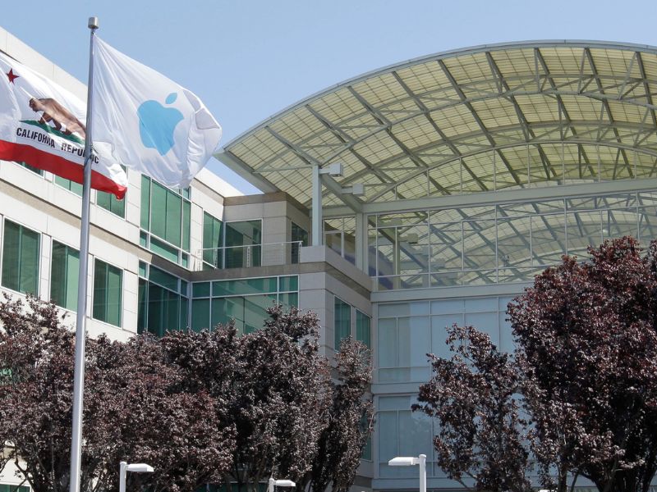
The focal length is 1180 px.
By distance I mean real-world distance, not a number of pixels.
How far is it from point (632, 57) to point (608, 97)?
235cm

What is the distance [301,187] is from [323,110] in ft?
19.1

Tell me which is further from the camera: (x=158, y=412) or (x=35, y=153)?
(x=158, y=412)

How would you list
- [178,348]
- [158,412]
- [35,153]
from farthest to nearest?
[178,348], [158,412], [35,153]

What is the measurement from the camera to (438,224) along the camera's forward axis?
46370mm

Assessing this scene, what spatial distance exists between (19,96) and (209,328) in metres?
23.3

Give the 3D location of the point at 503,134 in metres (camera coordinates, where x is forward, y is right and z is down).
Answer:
(47.00, 6.95, -4.46)

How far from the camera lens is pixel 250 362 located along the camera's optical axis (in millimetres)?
31386

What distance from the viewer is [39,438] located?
79.2 feet

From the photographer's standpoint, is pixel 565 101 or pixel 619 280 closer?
pixel 619 280

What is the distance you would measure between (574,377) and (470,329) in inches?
102

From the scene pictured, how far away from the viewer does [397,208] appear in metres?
46.7

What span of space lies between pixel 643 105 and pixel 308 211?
14105 millimetres

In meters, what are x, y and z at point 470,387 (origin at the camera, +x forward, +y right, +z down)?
(26.67, 3.22, 3.20)

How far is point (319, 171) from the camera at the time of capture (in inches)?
1716

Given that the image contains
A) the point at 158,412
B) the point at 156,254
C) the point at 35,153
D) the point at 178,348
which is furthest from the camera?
the point at 156,254

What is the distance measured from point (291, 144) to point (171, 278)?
21.8 feet

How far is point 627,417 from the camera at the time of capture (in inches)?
1040

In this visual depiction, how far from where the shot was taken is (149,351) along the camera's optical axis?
2942cm

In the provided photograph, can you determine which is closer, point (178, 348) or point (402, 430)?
point (178, 348)

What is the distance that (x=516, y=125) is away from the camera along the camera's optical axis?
46442 millimetres

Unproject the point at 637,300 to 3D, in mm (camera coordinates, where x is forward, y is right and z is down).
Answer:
(27439, 7178, 1268)

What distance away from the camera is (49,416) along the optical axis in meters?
24.0
